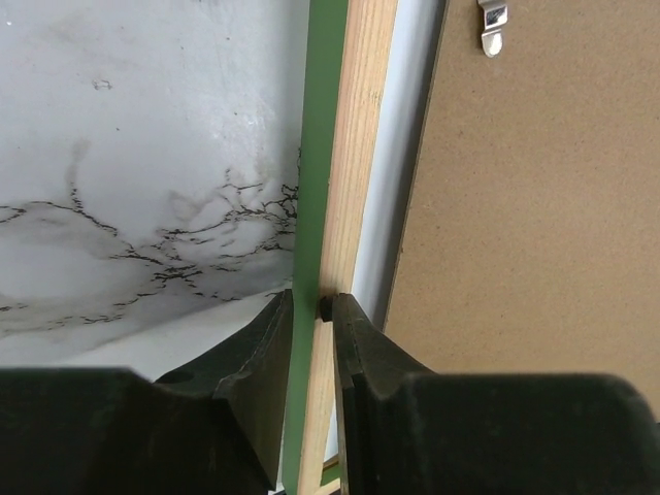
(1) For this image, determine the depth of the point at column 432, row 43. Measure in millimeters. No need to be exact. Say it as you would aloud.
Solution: one hundred thirty-three millimetres
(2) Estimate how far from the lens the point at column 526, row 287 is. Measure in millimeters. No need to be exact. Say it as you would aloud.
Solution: two hundred twenty-two millimetres
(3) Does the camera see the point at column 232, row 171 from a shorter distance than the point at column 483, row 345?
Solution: yes
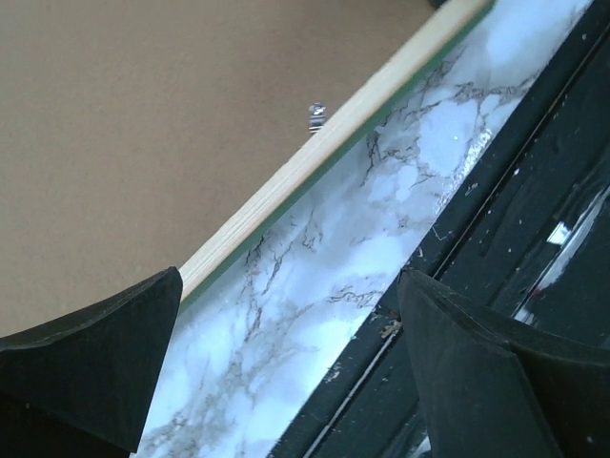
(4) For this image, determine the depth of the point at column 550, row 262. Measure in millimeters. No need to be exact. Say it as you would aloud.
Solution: two hundred seventy millimetres
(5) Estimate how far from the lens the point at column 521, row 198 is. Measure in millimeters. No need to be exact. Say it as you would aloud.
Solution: two hundred seventy-three millimetres
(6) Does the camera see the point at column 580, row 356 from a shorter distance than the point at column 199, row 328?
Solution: yes
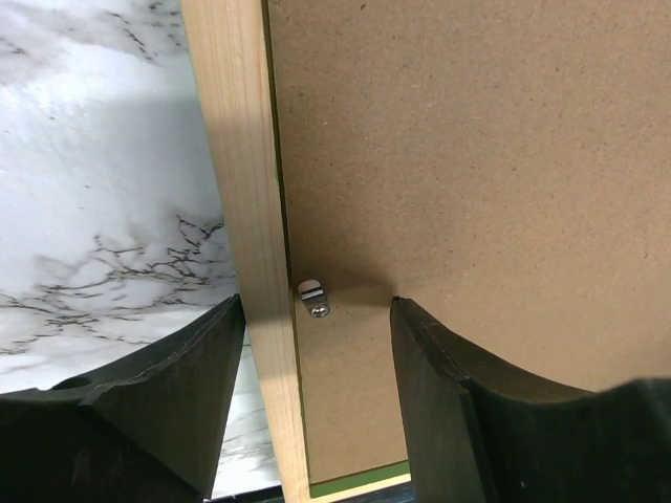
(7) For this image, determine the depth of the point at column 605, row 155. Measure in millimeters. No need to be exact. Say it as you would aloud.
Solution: one hundred forty-two millimetres
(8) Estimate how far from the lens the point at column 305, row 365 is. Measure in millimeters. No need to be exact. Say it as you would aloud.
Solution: one hundred eighty-two millimetres
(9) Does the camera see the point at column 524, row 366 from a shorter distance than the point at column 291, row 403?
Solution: no
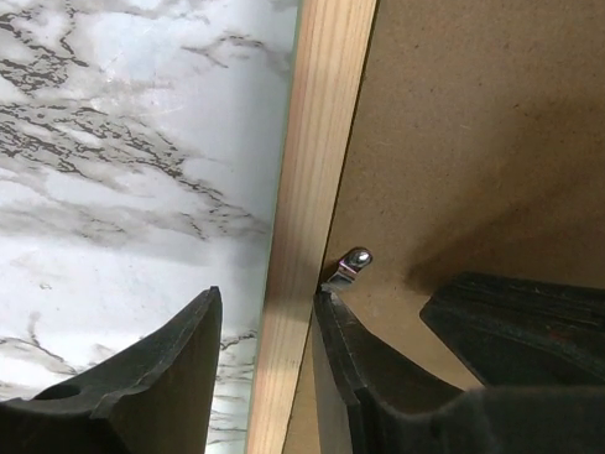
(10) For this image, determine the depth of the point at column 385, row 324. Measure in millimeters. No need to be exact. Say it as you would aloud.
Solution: one hundred sixty-four millimetres
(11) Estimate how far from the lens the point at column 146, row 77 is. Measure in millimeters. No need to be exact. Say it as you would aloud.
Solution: one hundred twenty-four millimetres
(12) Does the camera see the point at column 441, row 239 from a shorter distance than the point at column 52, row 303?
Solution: yes
